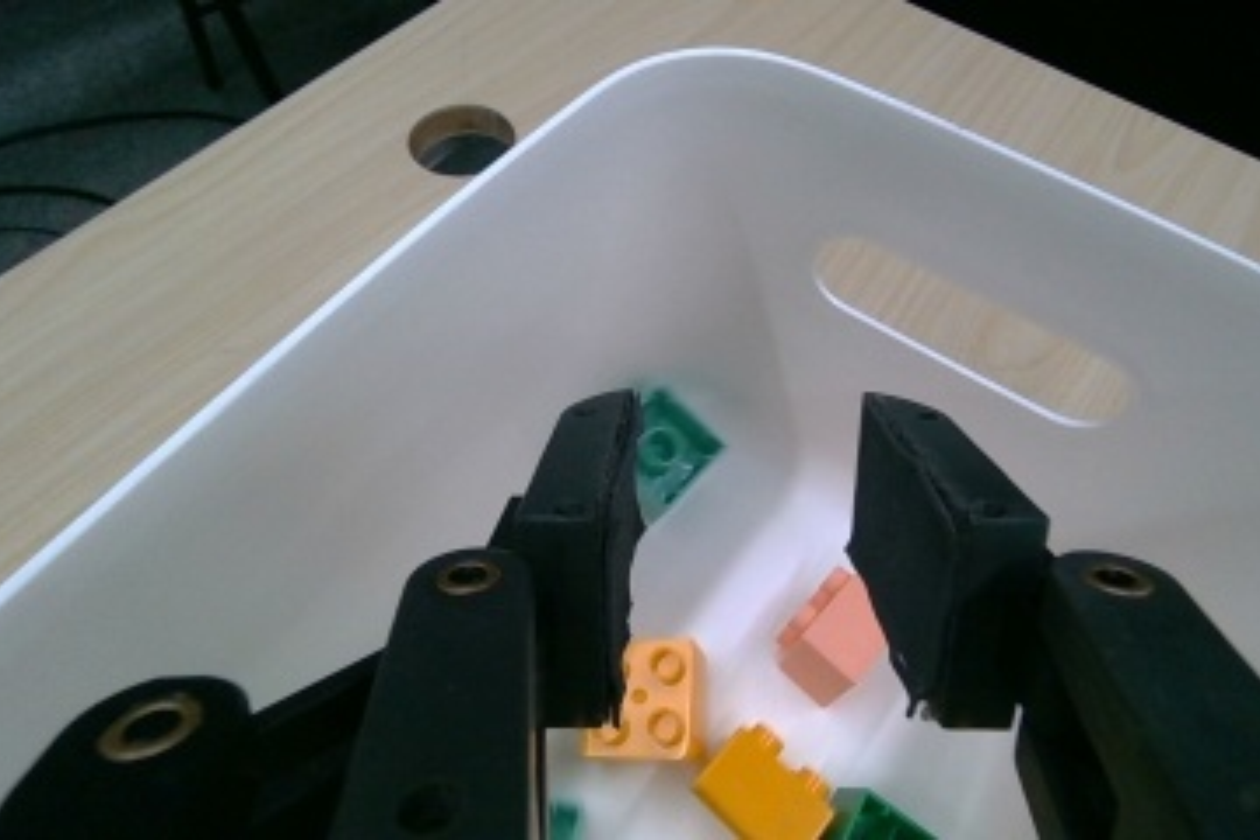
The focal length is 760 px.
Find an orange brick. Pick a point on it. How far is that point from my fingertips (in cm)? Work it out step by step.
Where the fingertips would meet: pixel (750, 470), depth: about 11.4 cm
Orange brick: pixel (663, 712), depth: about 20.6 cm
Forward = object depth - fingertip depth = 20.6 - 11.4 = 9.2 cm
Right of the fingertips: about -1.6 cm
Down from the fingertips: about 7.2 cm
Total distance = sqrt(forward^2 + right^2 + down^2) = sqrt(9.2^2 + (-1.6)^2 + 7.2^2) = 11.8 cm
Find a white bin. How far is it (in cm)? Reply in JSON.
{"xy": [610, 271], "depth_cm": 19.3}
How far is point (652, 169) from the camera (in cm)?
18.0
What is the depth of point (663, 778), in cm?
22.3
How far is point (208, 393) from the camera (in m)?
0.281
